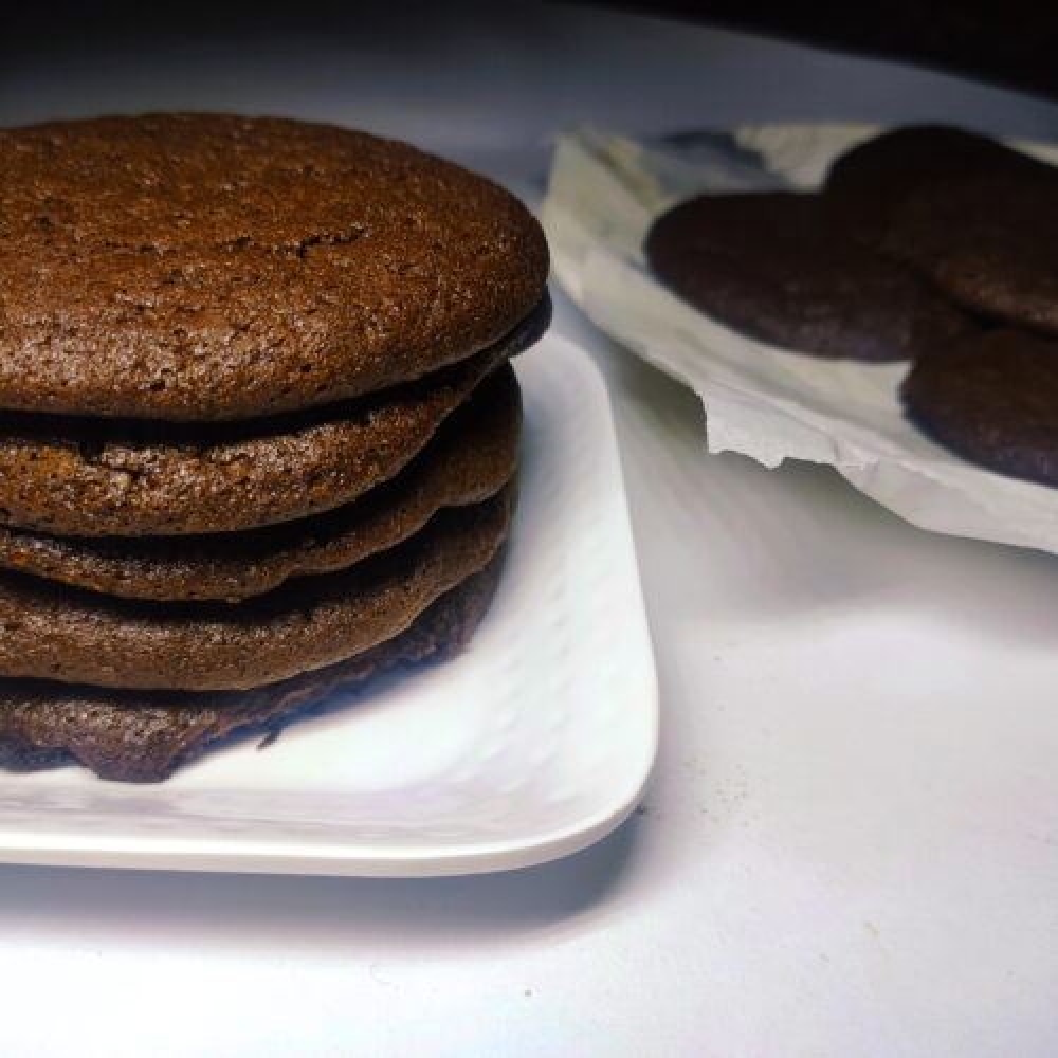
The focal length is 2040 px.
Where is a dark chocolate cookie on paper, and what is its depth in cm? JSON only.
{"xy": [798, 278], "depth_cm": 49.8}
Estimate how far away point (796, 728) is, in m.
0.388
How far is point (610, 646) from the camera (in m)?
0.362
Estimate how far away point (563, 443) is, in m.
0.412
